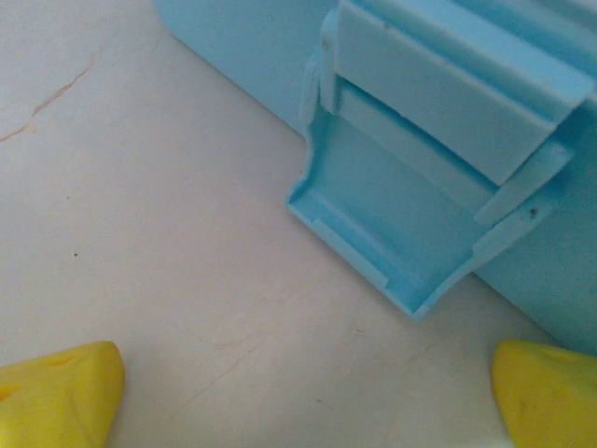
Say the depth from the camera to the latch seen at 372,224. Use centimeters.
The camera is 9.5 cm from the latch seen at 372,224.
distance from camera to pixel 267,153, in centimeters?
The camera is 12.0 cm from pixel 267,153.
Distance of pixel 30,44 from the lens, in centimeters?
Estimated at 14.5 cm.
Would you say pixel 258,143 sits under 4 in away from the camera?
No
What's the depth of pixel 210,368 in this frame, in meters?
Maybe 0.097 m.
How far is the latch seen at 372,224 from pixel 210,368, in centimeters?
5.7 cm or so.
